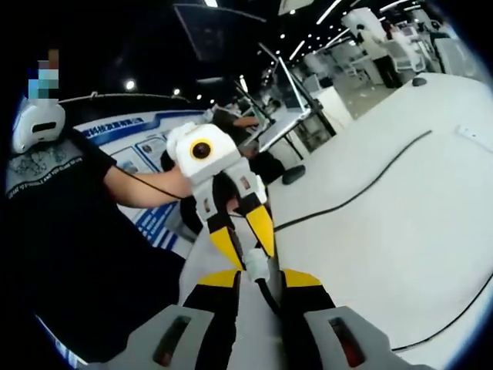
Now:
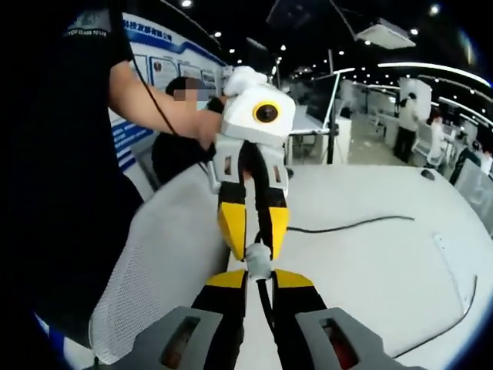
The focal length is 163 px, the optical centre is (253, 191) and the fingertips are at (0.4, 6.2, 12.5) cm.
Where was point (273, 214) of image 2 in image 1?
[251, 218]
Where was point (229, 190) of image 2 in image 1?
[213, 223]
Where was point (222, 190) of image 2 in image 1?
[209, 226]
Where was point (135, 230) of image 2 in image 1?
[183, 285]
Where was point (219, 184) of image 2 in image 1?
[206, 222]
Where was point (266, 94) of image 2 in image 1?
[191, 138]
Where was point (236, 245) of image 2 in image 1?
[234, 260]
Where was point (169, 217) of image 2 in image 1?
[210, 263]
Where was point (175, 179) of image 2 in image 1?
[201, 233]
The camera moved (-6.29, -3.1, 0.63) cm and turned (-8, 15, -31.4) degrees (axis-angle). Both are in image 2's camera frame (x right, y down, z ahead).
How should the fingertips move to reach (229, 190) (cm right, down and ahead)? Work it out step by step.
In image 1: (213, 223)
Lens distortion: small
Corrected for the turn = (213, 223) rotated by (8, -15, 31.4) degrees = (160, 163)
Shift in x = 160 - 229 = -69 px
Pixels from centre = 160 - 253 = -93 px
Depth = (focal length * move right - pixels from centre * move ahead) / shift = (163 * (-6.29) - (-93) * 0.63) / (-69) = (-1025.27 - (-58.59)) / (-69) = -966.68 / (-69) = 14.0 cm
Right of the camera = (x - centre x) * depth / focal length = (229 - 253) * 14.0 / 163 = -2.1 cm
Down from the camera = (y - centre y) * depth / focal length = (190 - 191) * 14.0 / 163 = -0.1 cm
Offset = (right, down, depth) - fingertips = (-2.1, -0.1, 14.0) - (0.4, 6.2, 12.5) = (-2.5, -6.3, 1.5) cm
Between the fingers? no
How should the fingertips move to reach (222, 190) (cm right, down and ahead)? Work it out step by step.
In image 1: (209, 226)
Lens distortion: small
Corrected for the turn = (209, 226) rotated by (8, -15, 31.4) degrees = (154, 163)
Shift in x = 154 - 222 = -68 px
Pixels from centre = 154 - 253 = -99 px
Depth = (focal length * move right - pixels from centre * move ahead) / shift = (163 * (-6.29) - (-99) * 0.63) / (-68) = (-1025.27 - (-62.37)) / (-68) = -962.9 / (-68) = 14.2 cm
Right of the camera = (x - centre x) * depth / focal length = (222 - 253) * 14.2 / 163 = -2.7 cm
Down from the camera = (y - centre y) * depth / focal length = (190 - 191) * 14.2 / 163 = -0.1 cm
Offset = (right, down, depth) - fingertips = (-2.7, -0.1, 14.2) - (0.4, 6.2, 12.5) = (-3.1, -6.3, 1.7) cm
Between the fingers? no
